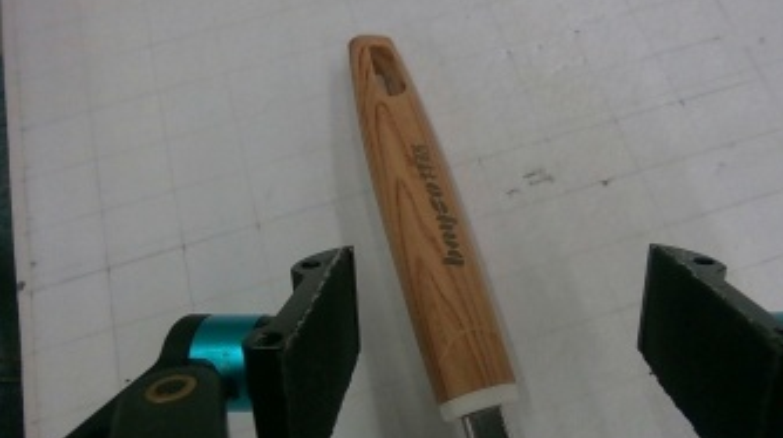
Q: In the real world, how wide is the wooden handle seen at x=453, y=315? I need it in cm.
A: about 2.1 cm
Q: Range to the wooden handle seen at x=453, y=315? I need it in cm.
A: about 12.5 cm
